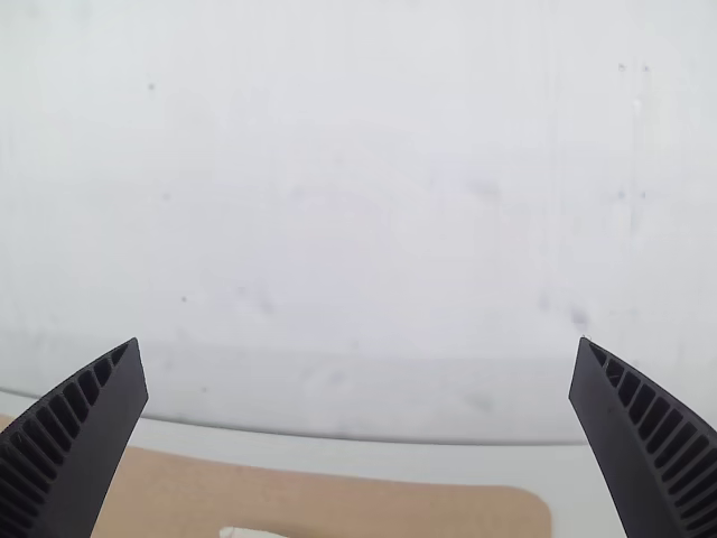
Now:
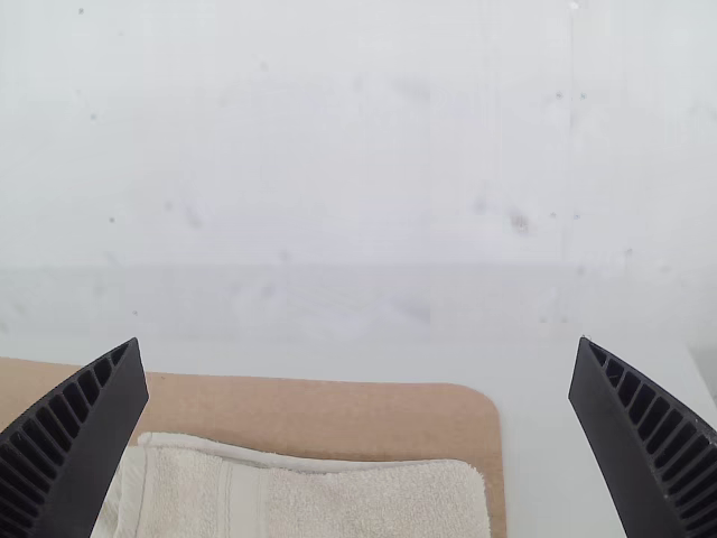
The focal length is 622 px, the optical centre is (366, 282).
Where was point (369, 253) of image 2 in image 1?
[436, 347]
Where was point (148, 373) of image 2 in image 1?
[225, 463]
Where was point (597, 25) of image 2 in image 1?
[659, 125]
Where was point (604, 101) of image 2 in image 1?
[663, 201]
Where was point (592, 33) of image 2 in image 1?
[654, 133]
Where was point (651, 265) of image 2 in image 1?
[700, 356]
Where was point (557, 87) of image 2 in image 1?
[620, 189]
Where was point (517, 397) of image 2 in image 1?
[569, 499]
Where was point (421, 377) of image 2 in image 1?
[484, 479]
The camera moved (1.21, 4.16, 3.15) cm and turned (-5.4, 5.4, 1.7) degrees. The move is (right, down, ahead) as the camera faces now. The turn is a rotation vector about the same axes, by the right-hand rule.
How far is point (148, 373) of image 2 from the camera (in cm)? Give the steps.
Same point in image 1: (225, 463)
Lens distortion: too large to triangulate
Estimated depth ≈ 48.0 cm
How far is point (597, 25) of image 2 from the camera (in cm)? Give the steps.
Same point in image 1: (659, 125)
Lens distortion: too large to triangulate
Estimated depth ≈ 60.0 cm
